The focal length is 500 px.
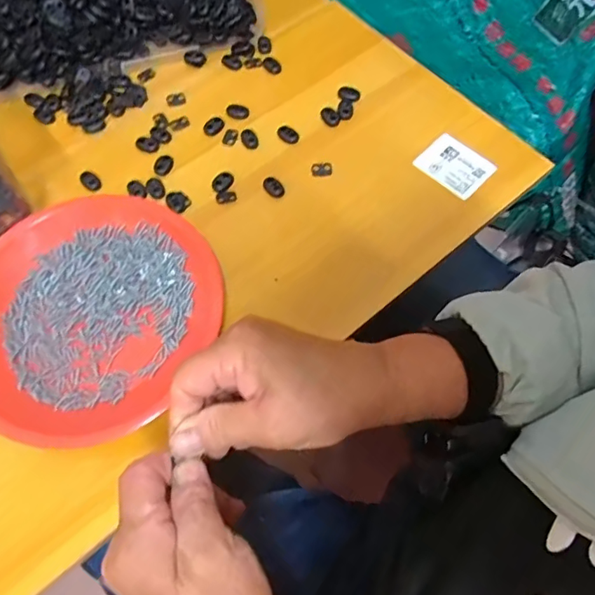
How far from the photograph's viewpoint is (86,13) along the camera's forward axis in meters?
0.482

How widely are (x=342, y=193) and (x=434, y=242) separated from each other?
9.0 cm

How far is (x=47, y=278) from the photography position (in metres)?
0.398

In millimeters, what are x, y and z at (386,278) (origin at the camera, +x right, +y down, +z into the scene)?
(73, -16, 410)

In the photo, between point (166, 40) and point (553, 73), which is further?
point (553, 73)

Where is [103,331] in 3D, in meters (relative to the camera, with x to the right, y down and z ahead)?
(-0.148, 0.026, 0.380)

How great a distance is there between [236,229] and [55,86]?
24.3 centimetres

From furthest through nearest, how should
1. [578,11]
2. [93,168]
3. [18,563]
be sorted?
[578,11], [93,168], [18,563]

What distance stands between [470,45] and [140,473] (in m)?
0.855

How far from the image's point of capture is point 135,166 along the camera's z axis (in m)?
0.447

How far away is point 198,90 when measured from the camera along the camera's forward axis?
48.8 cm

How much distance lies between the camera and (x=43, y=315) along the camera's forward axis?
38.6cm

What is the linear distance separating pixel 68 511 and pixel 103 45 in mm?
422

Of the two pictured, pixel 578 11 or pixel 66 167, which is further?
pixel 578 11

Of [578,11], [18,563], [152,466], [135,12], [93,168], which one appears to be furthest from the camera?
[578,11]

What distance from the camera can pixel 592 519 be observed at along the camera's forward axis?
0.196 meters

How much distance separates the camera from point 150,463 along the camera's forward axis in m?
0.257

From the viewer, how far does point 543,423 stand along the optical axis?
0.909 ft

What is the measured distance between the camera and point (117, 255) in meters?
0.402

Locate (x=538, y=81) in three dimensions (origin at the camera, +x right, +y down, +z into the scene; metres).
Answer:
(0.390, -0.350, 0.805)

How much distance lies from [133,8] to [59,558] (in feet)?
1.618

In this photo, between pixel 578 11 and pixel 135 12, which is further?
pixel 578 11

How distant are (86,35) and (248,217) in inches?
9.95
